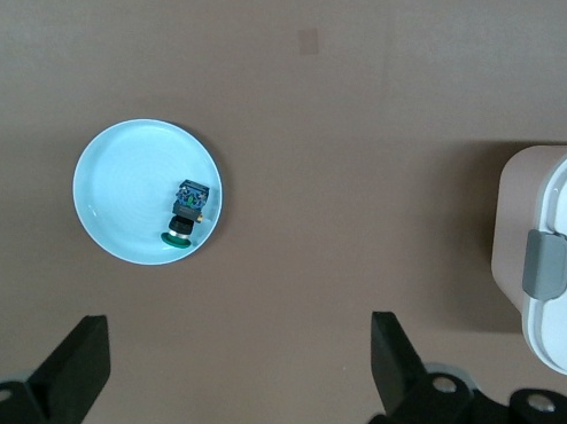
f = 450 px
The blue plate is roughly 7.1 inches across.
